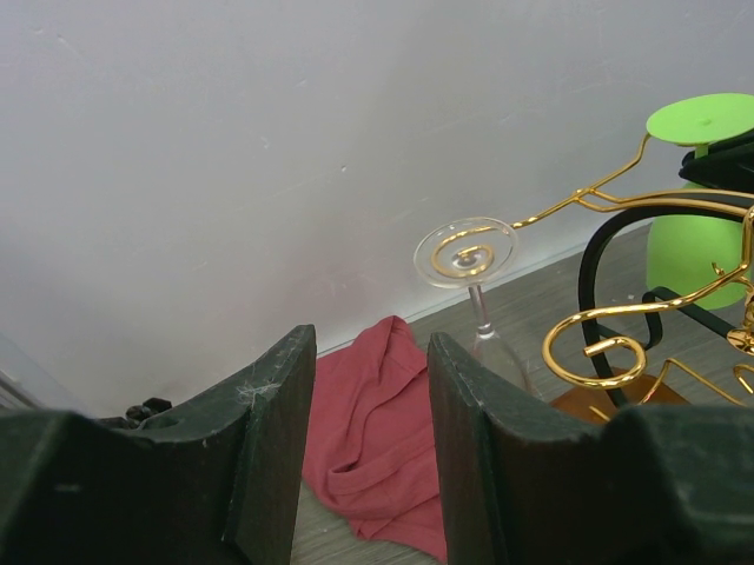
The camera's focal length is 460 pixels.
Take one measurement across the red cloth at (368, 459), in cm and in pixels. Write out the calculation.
Physical size ≈ 23.4 cm
Edge pixels: (356, 339), (377, 538)
Apparent size = √((377 − 356)² + (538 − 339)²) = 200 px
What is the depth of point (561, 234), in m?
0.655
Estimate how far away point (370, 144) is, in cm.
51.1
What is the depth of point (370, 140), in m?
0.509
